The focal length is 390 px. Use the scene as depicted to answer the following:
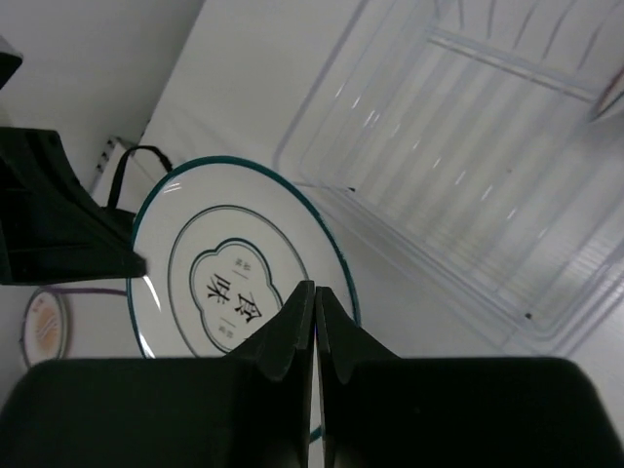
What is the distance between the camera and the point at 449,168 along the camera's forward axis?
0.41m

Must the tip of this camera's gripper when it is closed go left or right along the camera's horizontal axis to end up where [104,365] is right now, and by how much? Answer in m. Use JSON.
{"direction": "left", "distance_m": 0.017}

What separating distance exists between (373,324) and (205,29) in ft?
1.90

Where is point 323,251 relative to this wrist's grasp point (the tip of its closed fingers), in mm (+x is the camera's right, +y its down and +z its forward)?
(5, -16, 39)

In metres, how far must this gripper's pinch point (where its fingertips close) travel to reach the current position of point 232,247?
0.10

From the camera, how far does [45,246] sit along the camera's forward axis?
0.25 meters

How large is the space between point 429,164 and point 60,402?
423 millimetres

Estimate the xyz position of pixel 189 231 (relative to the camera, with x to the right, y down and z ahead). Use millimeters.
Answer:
(-83, -5, 245)

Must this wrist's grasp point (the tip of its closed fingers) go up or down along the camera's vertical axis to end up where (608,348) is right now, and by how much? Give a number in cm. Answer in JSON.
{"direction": "down", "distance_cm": 7.0}

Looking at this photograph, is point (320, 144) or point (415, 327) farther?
point (320, 144)

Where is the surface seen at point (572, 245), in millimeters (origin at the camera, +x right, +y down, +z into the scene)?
(225, 6, 337)

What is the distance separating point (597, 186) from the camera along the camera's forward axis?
0.33 meters

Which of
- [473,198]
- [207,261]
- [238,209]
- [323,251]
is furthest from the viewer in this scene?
[473,198]

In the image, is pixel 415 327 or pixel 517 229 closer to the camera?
pixel 517 229

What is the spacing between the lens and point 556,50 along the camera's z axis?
0.36 m

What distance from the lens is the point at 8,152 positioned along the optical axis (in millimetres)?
235

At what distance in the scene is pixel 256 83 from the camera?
58.1 cm

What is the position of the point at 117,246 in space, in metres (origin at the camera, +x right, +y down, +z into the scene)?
(-0.137, 0.005, 0.259)

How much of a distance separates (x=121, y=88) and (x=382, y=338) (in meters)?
0.72

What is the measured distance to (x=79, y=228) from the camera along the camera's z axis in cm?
25.5

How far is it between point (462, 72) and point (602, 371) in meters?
0.31

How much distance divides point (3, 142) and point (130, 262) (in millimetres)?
104

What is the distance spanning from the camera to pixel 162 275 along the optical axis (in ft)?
0.86

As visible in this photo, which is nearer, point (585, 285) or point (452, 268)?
point (585, 285)

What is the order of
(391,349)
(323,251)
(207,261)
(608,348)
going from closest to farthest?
(391,349), (323,251), (207,261), (608,348)

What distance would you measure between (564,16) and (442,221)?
8.77 inches

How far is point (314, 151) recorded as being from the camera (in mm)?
508
